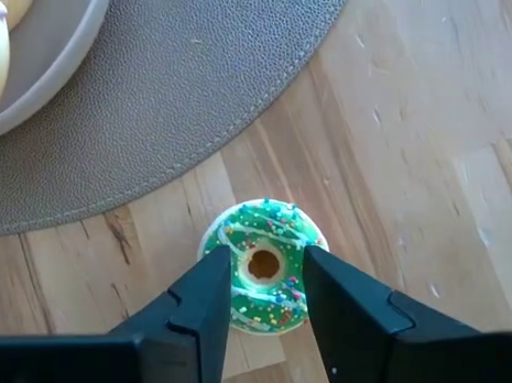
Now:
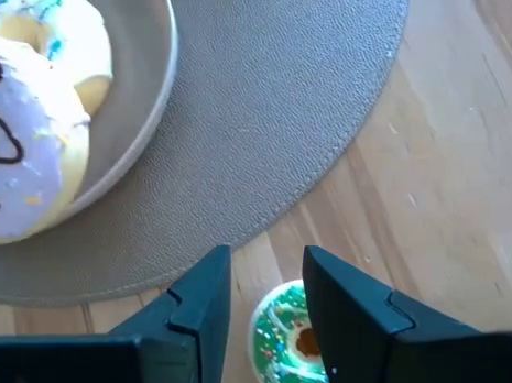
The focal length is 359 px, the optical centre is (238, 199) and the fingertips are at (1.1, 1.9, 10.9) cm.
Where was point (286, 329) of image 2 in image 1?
[237, 250]
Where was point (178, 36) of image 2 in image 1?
out of view
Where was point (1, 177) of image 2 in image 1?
out of view
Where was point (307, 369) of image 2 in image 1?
[258, 290]
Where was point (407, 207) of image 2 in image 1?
[370, 125]
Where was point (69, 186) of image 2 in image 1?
out of view
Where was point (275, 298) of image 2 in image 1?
[226, 218]
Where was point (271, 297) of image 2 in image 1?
[222, 218]
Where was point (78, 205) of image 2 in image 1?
[1, 123]
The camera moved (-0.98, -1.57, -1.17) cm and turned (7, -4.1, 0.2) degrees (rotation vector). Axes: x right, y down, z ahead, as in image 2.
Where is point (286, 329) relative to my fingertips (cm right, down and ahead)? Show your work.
Same point in image 1: (237, 250)
Lens distortion: small
Corrected for the turn = (237, 250) rotated by (-7, 4.1, -0.2) degrees = (263, 296)
Parallax in y = 296 - 329 = -33 px
Pixels from centre = 296 - 199 = 97 px
Depth = (focal length × move down - pixels from centre × move ahead) / parallax = (359 × (-1.57) - 97 × (-1.17)) / (-33) = (-563.63 - (-113.49)) / (-33) = -450.14 / (-33) = 13.6 cm
Right of the camera = (x - centre x) × depth / focal length = (286 - 238) × 13.6 / 359 = 1.8 cm
Down from the camera = (y - centre y) × depth / focal length = (329 - 199) × 13.6 / 359 = 4.9 cm
From the fingertips = (right, down, depth) - fingertips = (1.8, 4.9, 13.6) - (1.1, 1.9, 10.9) = (0.7, 3.0, 2.7) cm
Is that point where the fingertips would close? no
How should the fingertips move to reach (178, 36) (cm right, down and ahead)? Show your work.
Same point in image 1: out of view, so can't triangulate
Depth ≈ 19.2 cm
Right of the camera = (x - centre x) × depth / focal length = (178 - 238) × 19.2 / 359 = -3.2 cm
Down from the camera = (y - centre y) × depth / focal length = (36 - 199) × 19.2 / 359 = -8.7 cm
From the fingertips = (right, down, depth) - fingertips = (-3.2, -8.7, 19.2) - (1.1, 1.9, 10.9) = (-4.3, -10.6, 8.3) cm
Is that point where the fingertips would close? no
